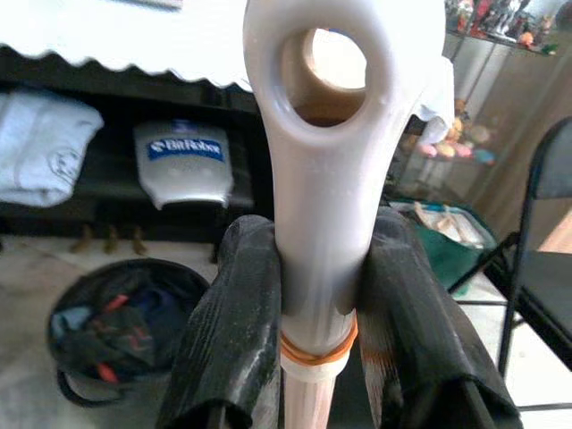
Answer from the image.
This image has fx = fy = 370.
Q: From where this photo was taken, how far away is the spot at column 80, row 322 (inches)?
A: Roughly 24.7 inches from the viewpoint.
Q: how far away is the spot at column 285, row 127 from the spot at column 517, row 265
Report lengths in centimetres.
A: Best guess: 85.0 centimetres.
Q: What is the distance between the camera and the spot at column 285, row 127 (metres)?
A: 0.062 metres, roughly.
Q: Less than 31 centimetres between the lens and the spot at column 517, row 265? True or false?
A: false
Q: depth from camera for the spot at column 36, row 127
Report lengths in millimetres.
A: Looks like 612 millimetres.
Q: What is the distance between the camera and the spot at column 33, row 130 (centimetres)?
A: 60.7 centimetres.
